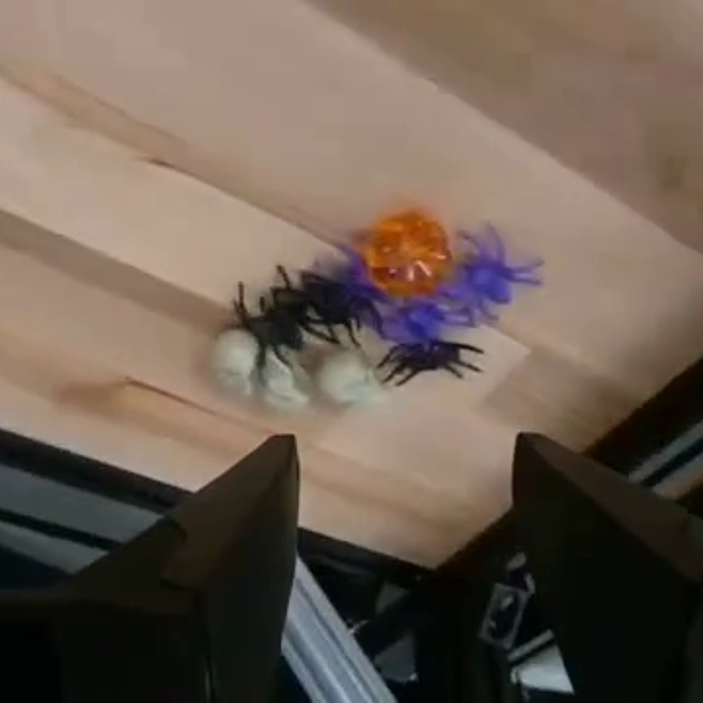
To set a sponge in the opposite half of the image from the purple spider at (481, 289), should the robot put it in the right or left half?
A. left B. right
A
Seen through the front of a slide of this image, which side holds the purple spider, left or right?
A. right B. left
A
